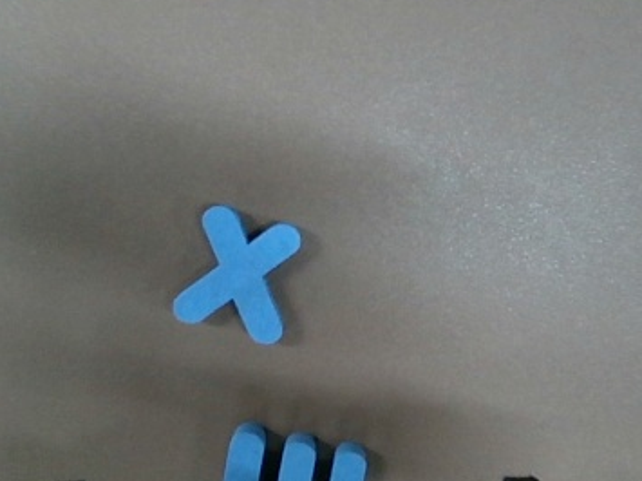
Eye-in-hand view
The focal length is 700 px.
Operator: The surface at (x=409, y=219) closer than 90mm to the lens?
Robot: No.
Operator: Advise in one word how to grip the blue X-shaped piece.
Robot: Gently
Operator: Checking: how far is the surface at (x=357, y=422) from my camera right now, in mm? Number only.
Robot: 192
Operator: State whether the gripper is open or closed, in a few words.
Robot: Can't tell from this view
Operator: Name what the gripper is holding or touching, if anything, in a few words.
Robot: Nothing that can be seen
